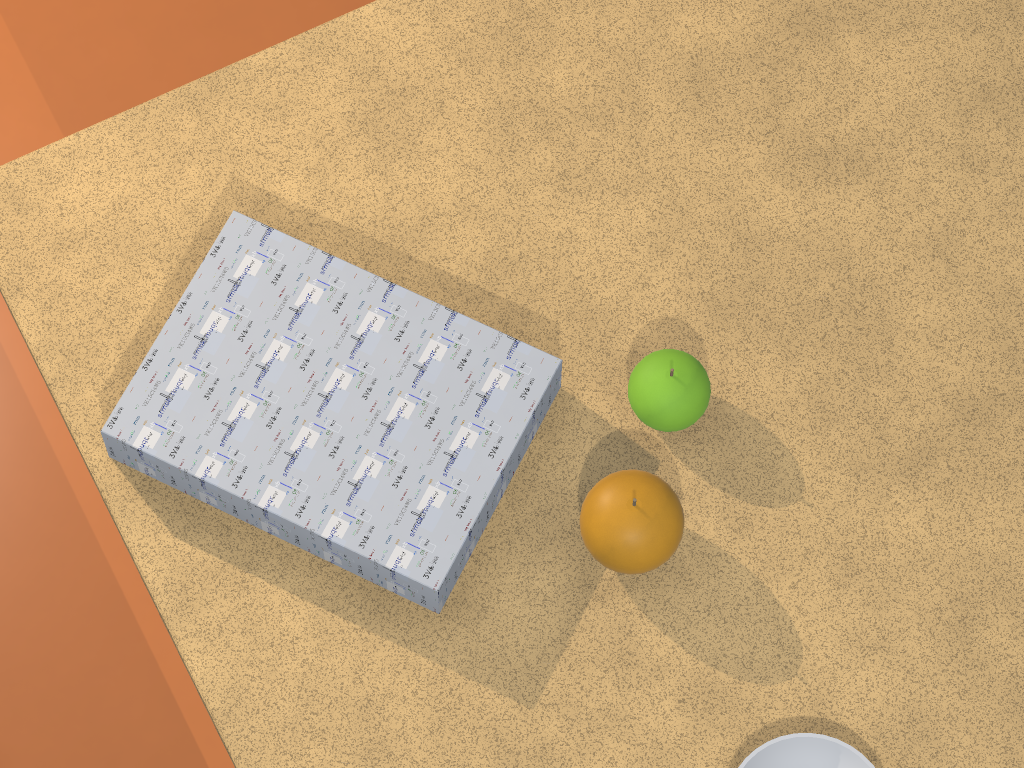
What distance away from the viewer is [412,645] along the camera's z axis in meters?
2.118

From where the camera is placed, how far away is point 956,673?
2.111m

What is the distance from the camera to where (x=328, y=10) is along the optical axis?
10.125 ft

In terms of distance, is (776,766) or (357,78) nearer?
(776,766)

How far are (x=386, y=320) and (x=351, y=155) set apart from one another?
18.5cm

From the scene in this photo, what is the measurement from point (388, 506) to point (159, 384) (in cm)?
20.4

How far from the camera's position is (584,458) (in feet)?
7.150

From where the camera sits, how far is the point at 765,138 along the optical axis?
229.3cm

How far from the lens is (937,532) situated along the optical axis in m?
2.157

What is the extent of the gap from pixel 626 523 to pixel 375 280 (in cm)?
28.4

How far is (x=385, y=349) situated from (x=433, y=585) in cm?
19.7

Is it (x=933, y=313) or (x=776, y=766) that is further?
(x=933, y=313)

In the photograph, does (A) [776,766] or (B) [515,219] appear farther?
(B) [515,219]

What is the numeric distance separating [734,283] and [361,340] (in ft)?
1.016

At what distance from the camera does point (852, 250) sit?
2.253 m

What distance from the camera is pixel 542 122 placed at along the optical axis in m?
2.297

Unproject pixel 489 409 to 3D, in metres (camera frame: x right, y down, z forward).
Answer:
(-0.017, 0.020, 2.137)

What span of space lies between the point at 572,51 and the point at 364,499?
0.454 m

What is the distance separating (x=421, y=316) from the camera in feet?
7.111

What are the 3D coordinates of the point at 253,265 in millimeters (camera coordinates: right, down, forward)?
(-202, -93, 2184)

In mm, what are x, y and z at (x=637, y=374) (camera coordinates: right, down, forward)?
(97, -7, 2155)
